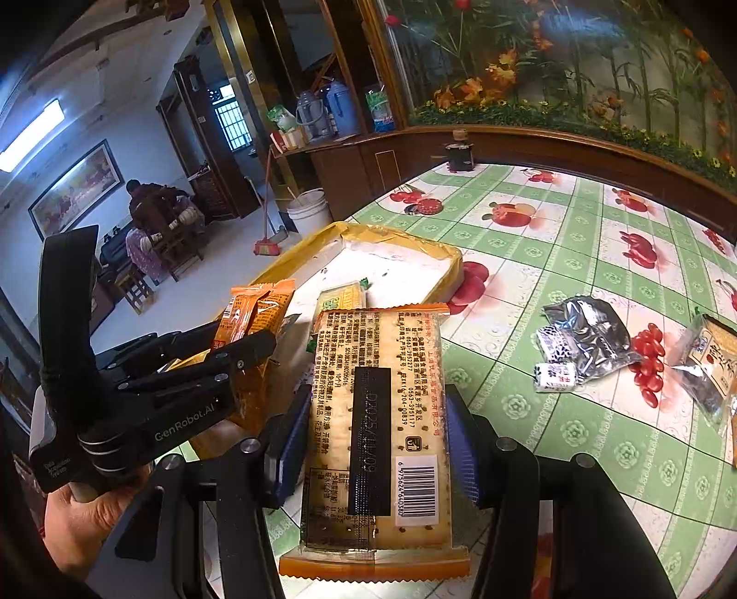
(1) What's the z-distance of the silver foil packet @ (x=589, y=336) from the camera? I need it in inches. A rough figure will do.
Solution: 7 inches
(2) dist the silver foil packet @ (x=589, y=336) to the long cracker packet @ (x=377, y=415)? I need it in inches. A rough figure will do.
Solution: 7 inches
(3) Estimate how far from the lens pixel (x=499, y=264) is. I need it in inches. A rough figure will do.
Solution: 12 inches
(4) Looking at this photo, what's the depth of the long cracker packet @ (x=377, y=415)? I need it in inches. A rough figure will do.
Solution: 4 inches
(5) Is pixel (x=359, y=287) less than 4.5 inches away from where the picture was taken? Answer yes or no.
Solution: no
(6) hey which is further back, pixel (x=535, y=335) or pixel (x=263, y=152)
Solution: pixel (x=263, y=152)
(7) For pixel (x=511, y=401) and pixel (x=456, y=429), which is farther from the camera?
Solution: pixel (x=511, y=401)
(8) Would pixel (x=277, y=472) be more than 2 inches from the camera in this shot? Answer yes or no.
Solution: yes
